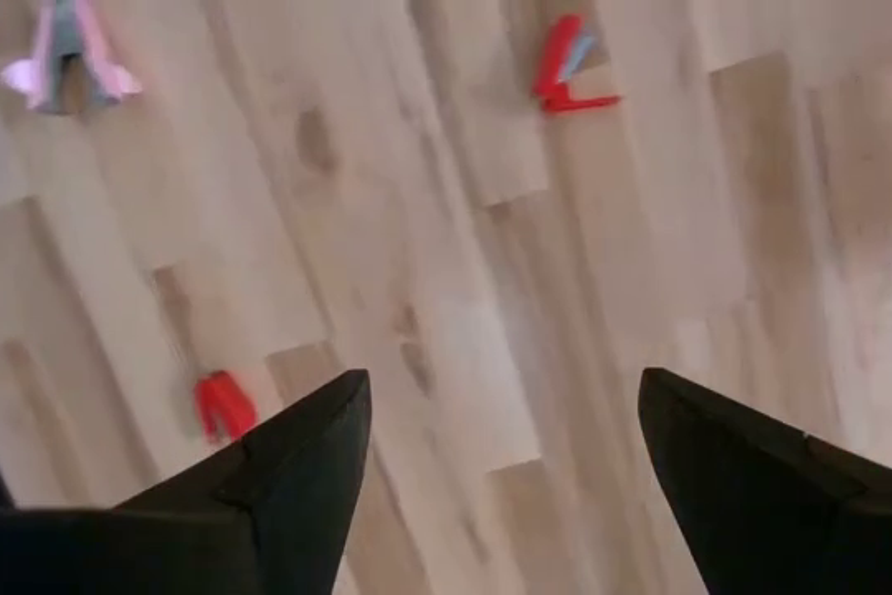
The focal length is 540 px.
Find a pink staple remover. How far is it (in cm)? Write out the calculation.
Position in the image: (68, 38)
Opposite edges: (18, 90), (104, 38)
Size in the image = √((104 - 18)² + (90 - 38)²) = 100 px
Physical size ≈ 4.7 cm
Distance = focal length × physical size / size in the image = 540 × 4.7 / 100 = 25.4 cm
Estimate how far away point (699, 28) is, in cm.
26.0
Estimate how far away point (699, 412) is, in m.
0.084
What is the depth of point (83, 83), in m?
0.275
